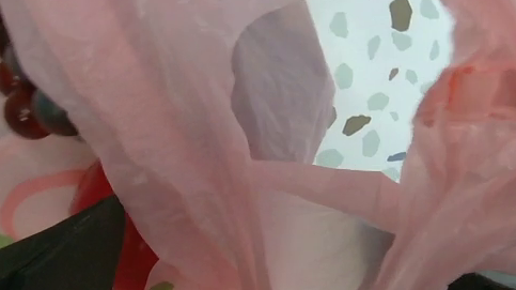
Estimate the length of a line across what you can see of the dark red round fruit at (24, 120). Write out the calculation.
True size ≈ 1.8 cm
Opposite edges: (14, 90), (30, 138)
Apparent size = √((30 − 14)² + (138 − 90)²) = 51 px
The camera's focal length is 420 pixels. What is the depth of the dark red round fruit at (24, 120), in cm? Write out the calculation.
Distance = focal length × true size / apparent size = 420 × 1.8 / 51 = 14.8 cm
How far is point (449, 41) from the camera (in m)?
0.267
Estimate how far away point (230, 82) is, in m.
0.208
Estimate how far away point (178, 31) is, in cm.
18.3
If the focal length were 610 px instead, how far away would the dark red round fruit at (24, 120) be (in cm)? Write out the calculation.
Distance = focal length × true size / apparent size = 610 × 1.8 / 51 = 21.5 cm
